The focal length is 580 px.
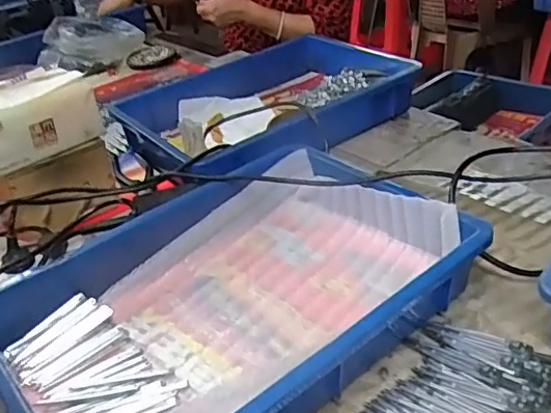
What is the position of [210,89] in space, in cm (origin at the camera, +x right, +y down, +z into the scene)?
(-11.0, -19.6, 97.1)

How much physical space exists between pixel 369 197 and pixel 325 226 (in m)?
0.075

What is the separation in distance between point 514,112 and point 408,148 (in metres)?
0.493

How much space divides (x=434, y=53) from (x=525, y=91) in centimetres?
94.7

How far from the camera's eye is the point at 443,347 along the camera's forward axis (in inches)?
20.65

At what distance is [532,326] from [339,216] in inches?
9.39

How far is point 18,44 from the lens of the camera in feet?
3.946

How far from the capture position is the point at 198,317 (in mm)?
578

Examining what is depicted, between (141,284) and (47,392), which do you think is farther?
(141,284)

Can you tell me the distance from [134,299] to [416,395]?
0.962 ft

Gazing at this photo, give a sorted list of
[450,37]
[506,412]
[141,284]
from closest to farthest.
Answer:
[506,412] → [141,284] → [450,37]

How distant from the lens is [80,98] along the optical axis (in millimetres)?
679

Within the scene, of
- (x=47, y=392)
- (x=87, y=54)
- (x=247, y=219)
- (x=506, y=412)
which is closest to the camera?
(x=506, y=412)

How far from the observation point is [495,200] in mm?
716

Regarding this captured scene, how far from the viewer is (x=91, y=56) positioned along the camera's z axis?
1.192 metres

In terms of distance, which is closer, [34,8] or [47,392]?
[47,392]

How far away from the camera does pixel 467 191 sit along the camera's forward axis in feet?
2.404

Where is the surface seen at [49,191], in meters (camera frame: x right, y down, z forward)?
(-0.278, -0.018, 0.704)

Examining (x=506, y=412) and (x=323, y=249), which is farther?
(x=323, y=249)

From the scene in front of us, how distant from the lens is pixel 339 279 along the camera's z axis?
61.2 cm

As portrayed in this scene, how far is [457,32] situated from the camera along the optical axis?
1908 millimetres

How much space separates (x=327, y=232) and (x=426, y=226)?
0.125m

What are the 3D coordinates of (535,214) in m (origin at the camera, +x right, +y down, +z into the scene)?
(0.304, 0.009, 0.683)
